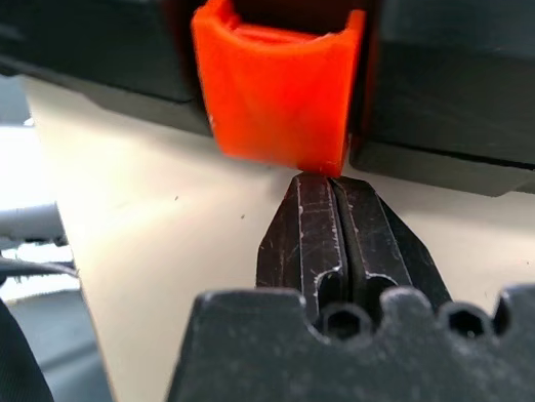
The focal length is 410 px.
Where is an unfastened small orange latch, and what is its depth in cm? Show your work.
Position in the image: (277, 85)
Endpoints: (199, 72), (351, 94)
Span in pixels = √((351 - 199)² + (94 - 72)²) = 154 px
Real span ≈ 2.6 cm
Depth = focal length × real span / span in pixels = 410 × 2.6 / 154 = 6.9 cm
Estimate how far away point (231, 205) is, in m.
0.11
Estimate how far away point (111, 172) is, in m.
0.12
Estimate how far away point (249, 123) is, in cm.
7.5
